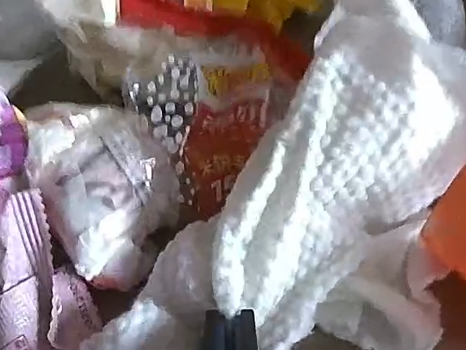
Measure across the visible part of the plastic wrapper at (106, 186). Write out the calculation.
Actual size ≈ 3.8 cm
Opposite edges: (47, 213), (169, 158)
Size in pixels = sqrt((169 - 47)^2 + (213 - 158)^2) = 134 px
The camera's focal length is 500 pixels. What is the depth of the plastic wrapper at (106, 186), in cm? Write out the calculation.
Distance = focal length * actual size / size in pixels = 500 * 3.8 / 134 = 14.2 cm
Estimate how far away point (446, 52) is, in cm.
12.2
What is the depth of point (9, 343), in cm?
12.0
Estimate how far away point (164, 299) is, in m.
0.123
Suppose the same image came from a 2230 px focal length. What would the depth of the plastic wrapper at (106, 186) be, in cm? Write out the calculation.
Distance = focal length * actual size / size in pixels = 2230 * 3.8 / 134 = 63.2 cm
